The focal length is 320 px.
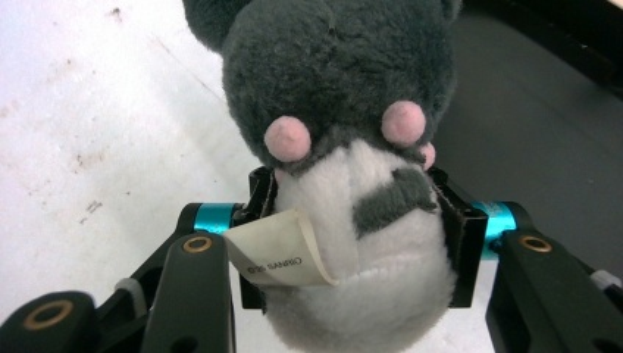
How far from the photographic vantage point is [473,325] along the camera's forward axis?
0.554 feet

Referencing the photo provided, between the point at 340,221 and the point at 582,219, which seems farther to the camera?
the point at 582,219

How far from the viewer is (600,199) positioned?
18.7 centimetres

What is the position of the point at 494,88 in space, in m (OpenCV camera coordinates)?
(0.120, -0.057, 0.209)

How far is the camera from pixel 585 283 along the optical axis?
2.22 inches

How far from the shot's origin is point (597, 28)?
20.2 centimetres

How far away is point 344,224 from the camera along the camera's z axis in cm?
6.7

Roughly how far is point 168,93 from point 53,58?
0.089m

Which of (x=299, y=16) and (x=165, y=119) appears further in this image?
(x=165, y=119)

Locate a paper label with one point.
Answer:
(275, 255)

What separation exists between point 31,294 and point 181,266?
179 millimetres

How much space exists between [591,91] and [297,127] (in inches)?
9.31

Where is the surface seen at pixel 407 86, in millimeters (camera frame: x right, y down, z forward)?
(19, -18, 64)

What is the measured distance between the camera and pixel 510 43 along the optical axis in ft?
0.716

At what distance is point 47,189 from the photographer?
7.60 inches

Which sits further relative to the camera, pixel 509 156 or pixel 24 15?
pixel 24 15

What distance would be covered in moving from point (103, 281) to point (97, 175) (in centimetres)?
6.4

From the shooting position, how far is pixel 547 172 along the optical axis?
19.2 centimetres
